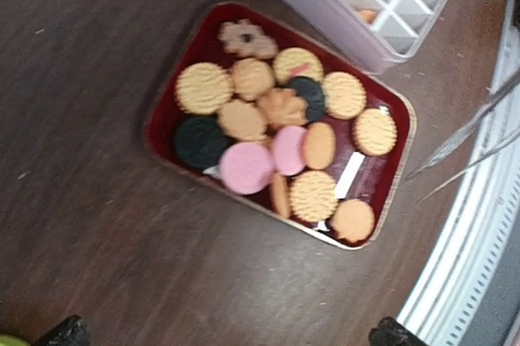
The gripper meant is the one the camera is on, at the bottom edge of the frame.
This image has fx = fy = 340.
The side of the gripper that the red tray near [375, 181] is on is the right.
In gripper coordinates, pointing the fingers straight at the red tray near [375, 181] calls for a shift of 15 cm right and 6 cm down.
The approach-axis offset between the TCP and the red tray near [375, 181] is 23 cm.
